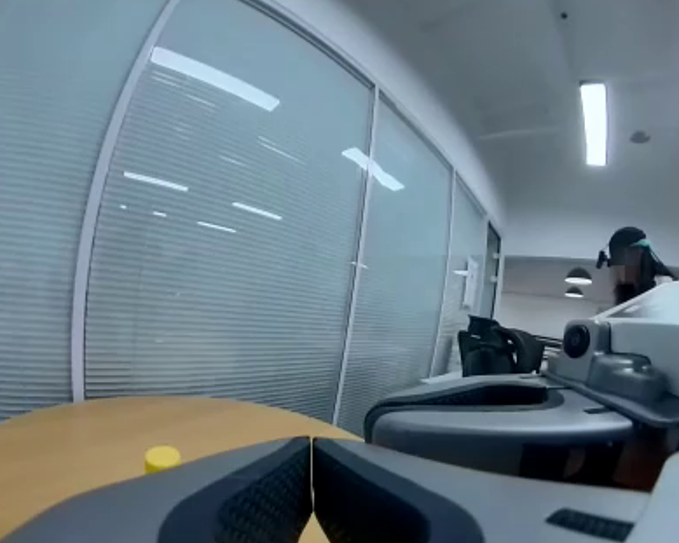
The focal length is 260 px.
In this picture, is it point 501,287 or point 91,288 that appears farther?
point 501,287

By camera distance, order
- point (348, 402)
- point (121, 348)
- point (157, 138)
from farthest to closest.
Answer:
point (348, 402)
point (157, 138)
point (121, 348)

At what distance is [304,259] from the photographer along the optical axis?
1088 mm

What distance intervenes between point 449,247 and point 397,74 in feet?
4.341

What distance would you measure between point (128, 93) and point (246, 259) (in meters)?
0.674

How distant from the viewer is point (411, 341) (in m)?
1.718

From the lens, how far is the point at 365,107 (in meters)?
1.374

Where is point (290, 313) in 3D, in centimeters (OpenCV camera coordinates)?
(-19.7, 16.9, 104.2)

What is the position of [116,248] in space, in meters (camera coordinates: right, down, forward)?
(-0.627, -0.085, 0.603)

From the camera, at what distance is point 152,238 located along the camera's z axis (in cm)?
68.0

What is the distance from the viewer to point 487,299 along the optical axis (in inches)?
126.40

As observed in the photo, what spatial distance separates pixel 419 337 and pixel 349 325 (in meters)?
0.759

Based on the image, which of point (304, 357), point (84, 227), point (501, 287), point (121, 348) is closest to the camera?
point (84, 227)

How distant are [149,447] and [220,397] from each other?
17.01 inches

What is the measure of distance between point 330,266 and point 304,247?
16.9 centimetres

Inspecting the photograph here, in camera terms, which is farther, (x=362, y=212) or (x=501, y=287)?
(x=501, y=287)

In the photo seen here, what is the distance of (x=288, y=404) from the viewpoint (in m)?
1.034

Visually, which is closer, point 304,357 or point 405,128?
point 304,357

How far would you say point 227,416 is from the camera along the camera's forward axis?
632 mm

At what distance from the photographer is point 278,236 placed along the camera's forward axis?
99.9 centimetres

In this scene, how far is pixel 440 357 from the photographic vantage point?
2089 mm

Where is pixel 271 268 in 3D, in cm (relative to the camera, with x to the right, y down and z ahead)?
(-25.6, -1.6, 97.8)

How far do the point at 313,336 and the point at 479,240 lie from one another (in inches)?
91.03
